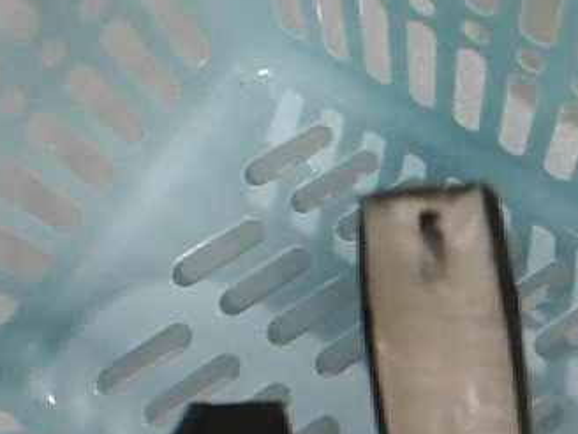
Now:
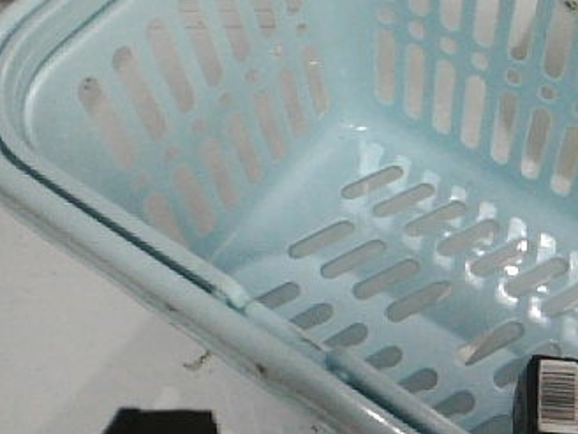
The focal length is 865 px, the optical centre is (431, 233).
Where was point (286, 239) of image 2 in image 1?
[169, 255]
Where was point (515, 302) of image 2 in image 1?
hidden
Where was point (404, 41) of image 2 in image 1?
out of view
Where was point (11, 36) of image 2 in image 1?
out of view
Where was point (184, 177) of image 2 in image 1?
out of view
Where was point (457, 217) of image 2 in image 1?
hidden
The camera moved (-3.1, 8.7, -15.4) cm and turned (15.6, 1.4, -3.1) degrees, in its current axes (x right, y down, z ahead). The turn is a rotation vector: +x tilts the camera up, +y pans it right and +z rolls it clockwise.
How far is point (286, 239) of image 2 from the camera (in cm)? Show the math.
In image 1: (169, 255)
Lens distortion: small
Corrected for the turn = (169, 255) rotated by (-15.6, -1.4, 3.1) degrees = (126, 484)
Parallax in y = 484 - 239 = 245 px
Pixels from centre = 484 - 233 = 251 px
Depth = (focal length * move down - pixels from centre * move ahead) / parallax = (865 * 8.7 - 251 * (-15.4)) / 245 = (7525.5 - (-3865.4)) / 245 = 11390.9 / 245 = 46.5 cm
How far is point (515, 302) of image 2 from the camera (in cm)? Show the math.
In image 1: hidden, so can't triangulate
Depth by eye ~ 45.1 cm
